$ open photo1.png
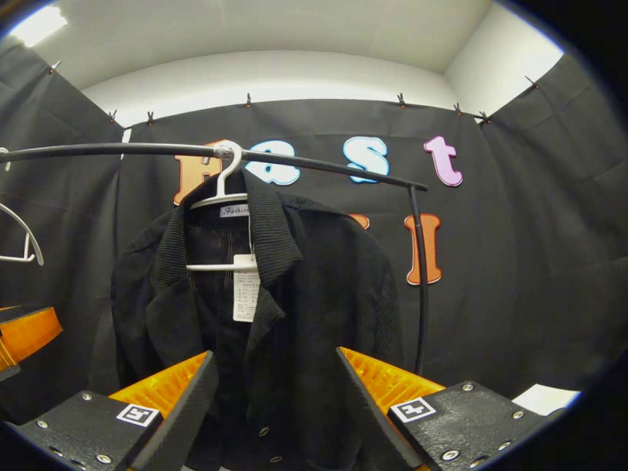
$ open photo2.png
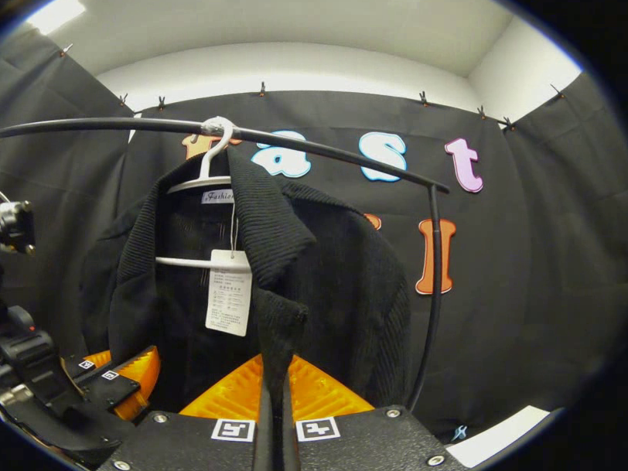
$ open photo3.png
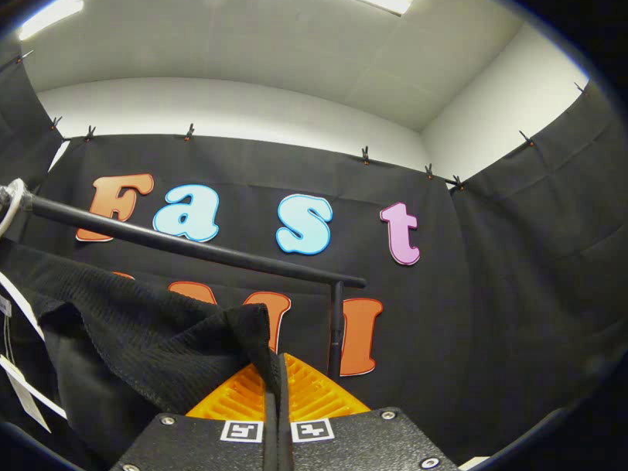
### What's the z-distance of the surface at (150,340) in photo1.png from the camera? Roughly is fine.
That's 25 centimetres.

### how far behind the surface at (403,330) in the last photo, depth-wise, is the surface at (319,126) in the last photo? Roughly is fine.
103 centimetres behind.

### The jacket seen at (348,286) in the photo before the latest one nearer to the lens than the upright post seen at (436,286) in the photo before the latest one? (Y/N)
Y

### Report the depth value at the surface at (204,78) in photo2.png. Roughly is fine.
Its depth is about 121 centimetres.

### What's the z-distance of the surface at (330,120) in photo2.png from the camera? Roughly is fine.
It's about 101 centimetres away.

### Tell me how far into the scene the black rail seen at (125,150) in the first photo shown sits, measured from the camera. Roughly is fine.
Looks like 27 centimetres.

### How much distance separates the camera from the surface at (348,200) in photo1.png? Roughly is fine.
Roughly 100 centimetres.

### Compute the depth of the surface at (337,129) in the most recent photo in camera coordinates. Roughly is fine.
The surface at (337,129) in the most recent photo sits about 190 centimetres away.

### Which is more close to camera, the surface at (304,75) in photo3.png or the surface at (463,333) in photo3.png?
The closer one is the surface at (463,333) in photo3.png.

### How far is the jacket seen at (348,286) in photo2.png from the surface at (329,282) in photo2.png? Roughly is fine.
Roughly 2 centimetres.

